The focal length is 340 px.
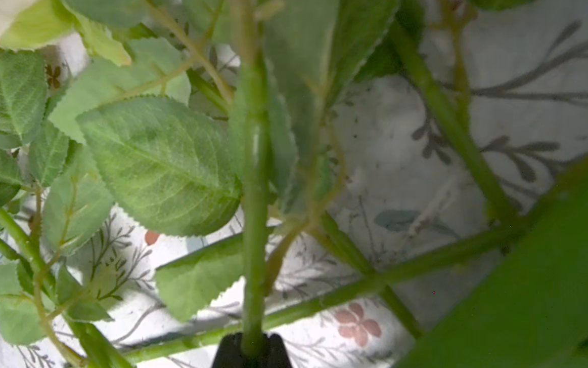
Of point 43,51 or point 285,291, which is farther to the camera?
point 43,51

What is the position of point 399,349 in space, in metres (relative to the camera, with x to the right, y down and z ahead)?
(0.034, 0.050, 0.122)

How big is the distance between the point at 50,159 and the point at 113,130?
61mm

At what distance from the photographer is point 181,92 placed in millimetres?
110

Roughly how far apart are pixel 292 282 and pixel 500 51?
0.311 feet

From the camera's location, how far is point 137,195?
0.111 metres

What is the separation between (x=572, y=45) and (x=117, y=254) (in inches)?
7.07

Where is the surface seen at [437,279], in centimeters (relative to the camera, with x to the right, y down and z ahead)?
(4.4, 2.7, 11.4)

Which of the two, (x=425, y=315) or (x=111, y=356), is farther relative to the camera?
(x=111, y=356)

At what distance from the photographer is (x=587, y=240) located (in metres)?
0.073

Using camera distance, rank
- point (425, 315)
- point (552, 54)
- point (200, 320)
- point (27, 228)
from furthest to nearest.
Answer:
point (27, 228) > point (200, 320) > point (425, 315) > point (552, 54)

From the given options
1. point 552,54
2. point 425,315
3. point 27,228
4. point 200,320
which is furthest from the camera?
point 27,228

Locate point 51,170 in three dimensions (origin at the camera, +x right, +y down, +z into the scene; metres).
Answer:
(-0.111, -0.006, 0.144)

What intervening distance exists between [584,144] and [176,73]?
117mm

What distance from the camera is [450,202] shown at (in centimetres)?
11.0

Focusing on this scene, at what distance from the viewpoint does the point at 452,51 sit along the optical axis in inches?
4.00

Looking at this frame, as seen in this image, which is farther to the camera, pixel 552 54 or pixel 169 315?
pixel 169 315

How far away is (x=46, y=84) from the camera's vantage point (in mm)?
148

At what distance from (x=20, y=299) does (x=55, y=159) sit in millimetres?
68

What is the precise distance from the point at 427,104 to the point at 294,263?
0.068m

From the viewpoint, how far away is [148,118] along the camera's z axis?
0.107 m

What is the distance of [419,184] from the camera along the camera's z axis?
111 mm

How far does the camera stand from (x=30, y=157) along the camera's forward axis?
149mm
